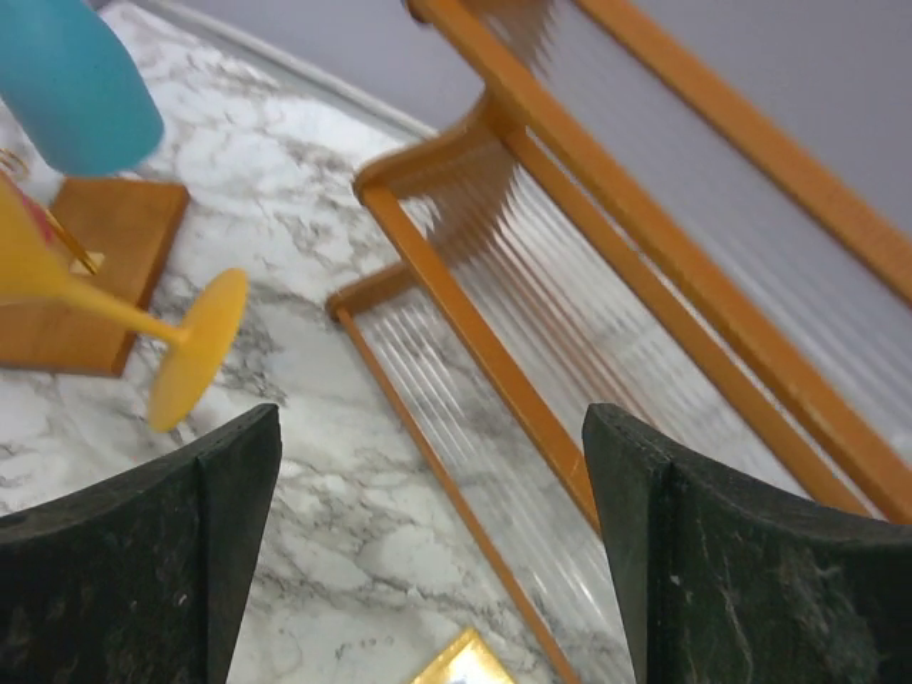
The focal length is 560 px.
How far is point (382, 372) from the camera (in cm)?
48.2
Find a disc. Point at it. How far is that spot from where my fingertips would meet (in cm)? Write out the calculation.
Where the fingertips would meet: at (432, 413), depth ≈ 14.9 cm
Disc: at (188, 369), depth ≈ 21.3 cm
Forward = object depth − fingertip depth = 21.3 − 14.9 = 6.4 cm
Right of the fingertips ≈ -9.6 cm
Down from the fingertips ≈ -0.9 cm
Straight-line distance = √(forward² + right² + down²) = √(6.4² + (-9.6)² + (-0.9)²) = 11.6 cm
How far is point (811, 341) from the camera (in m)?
0.244
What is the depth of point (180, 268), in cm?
54.8
